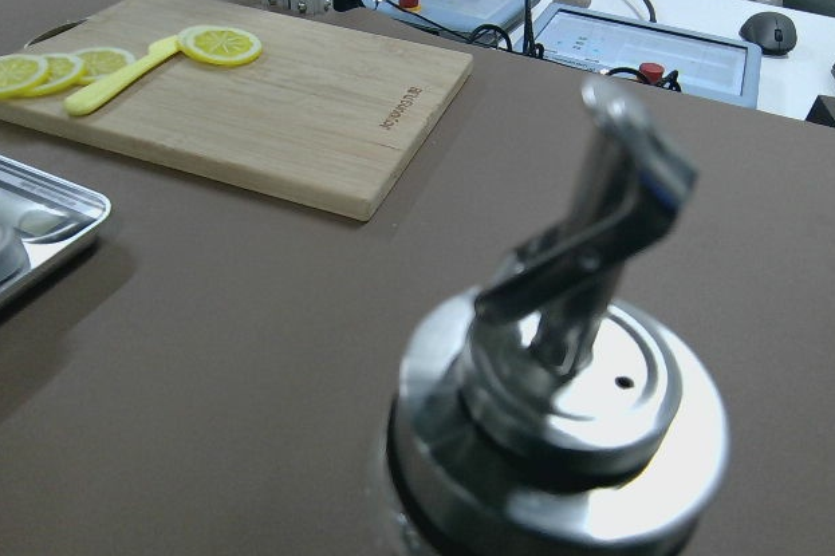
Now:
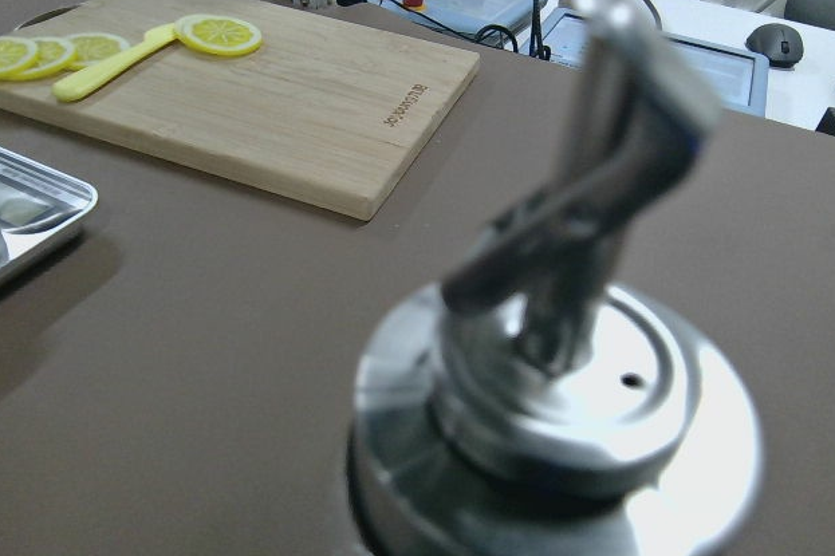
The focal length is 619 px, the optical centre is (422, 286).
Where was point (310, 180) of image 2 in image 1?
[311, 184]
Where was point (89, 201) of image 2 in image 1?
[102, 211]
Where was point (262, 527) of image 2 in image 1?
[274, 509]
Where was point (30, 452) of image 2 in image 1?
[58, 445]
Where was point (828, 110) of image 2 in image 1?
[819, 98]
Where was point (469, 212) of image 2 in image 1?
[464, 210]
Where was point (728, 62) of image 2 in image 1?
[721, 52]
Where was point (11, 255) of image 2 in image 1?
[33, 263]
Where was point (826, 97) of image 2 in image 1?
[818, 83]
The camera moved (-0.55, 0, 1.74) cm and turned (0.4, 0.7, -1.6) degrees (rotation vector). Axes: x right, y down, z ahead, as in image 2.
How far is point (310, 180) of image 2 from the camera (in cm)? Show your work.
Same point in image 1: (311, 184)
Lens distortion: small
Without the rotation = (311, 184) rotated by (-0.4, -0.7, 1.6) degrees = (306, 185)
Parallax in y = 185 - 180 = 5 px, too small to triangulate
Depth: about 36.6 cm
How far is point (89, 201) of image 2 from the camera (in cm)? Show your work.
Same point in image 1: (102, 211)
Lens distortion: small
Without the rotation = (102, 211) rotated by (-0.4, -0.7, 1.6) degrees = (95, 206)
Parallax in x = 95 - 89 = 6 px, too small to triangulate
Depth: about 32.2 cm
